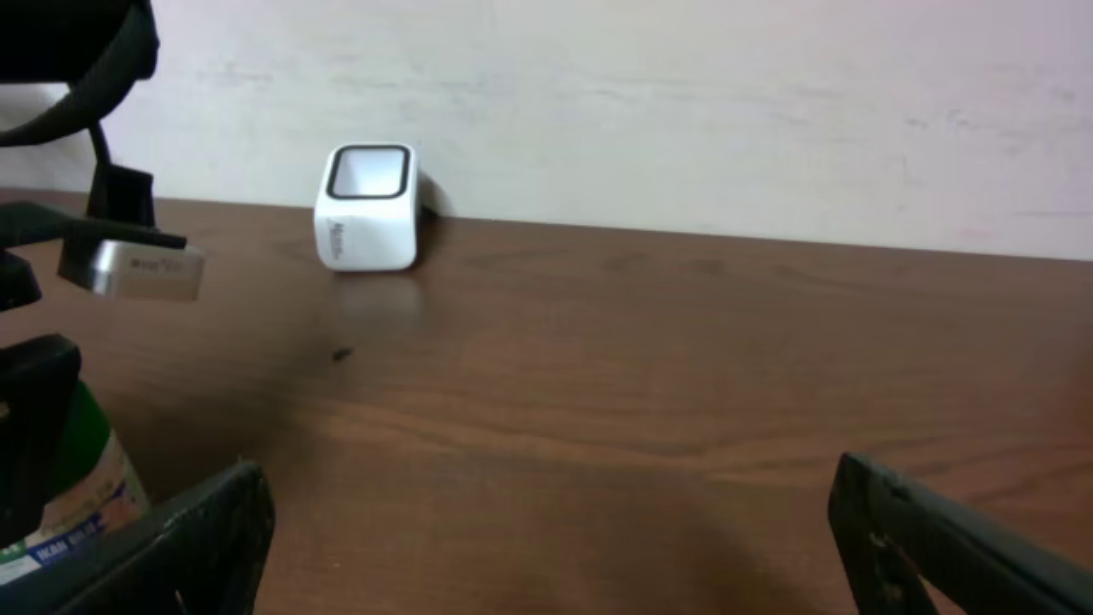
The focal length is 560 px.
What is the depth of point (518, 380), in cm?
37.8
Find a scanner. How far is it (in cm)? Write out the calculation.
Pixel: (368, 210)
Opposite edges: (315, 207), (419, 207)
Apparent size = 419 − 315 = 104 px
Actual size ≈ 9.0 cm
Depth = focal length × actual size / apparent size = 560 × 9.0 / 104 = 48.5 cm
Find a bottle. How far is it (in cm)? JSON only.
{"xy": [60, 497], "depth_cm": 21.4}
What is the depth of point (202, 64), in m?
0.57
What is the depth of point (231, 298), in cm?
46.2
